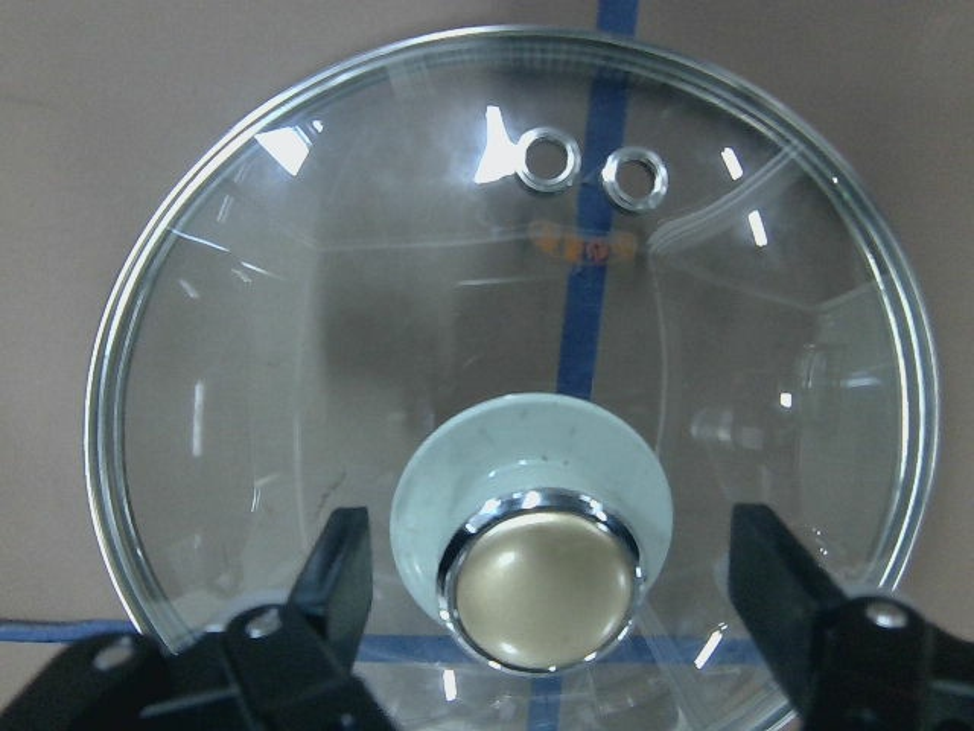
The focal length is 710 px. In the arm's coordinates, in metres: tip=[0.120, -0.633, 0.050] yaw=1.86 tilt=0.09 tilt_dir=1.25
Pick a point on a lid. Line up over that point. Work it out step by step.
Lid: pixel (464, 220)
Where the gripper would land: (550, 535)
Offset right in the picture ~ -0.017 m
Offset up in the picture ~ 0.067 m
Picture right, in the arm's axes = (cos(yaw), sin(yaw)) = (cos(1.86), sin(1.86)) = (-0.285, 0.958)
Picture up, in the arm's axes = (-sin(yaw), cos(yaw)) = (-0.958, -0.285)
Move = offset right * picture right + offset up * picture up = -0.017 * (-0.285, 0.958) + 0.067 * (-0.958, -0.285) = (-0.059, -0.035) m
Target = tip + move = (0.120, -0.633) + (-0.059, -0.035) = (0.061, -0.668) m
Length of the move = sqrt((-0.059)**2 + (-0.035)**2) = 0.069 m
Already lined up (within 0.02 m)? 0.069 >= 0.02, so no
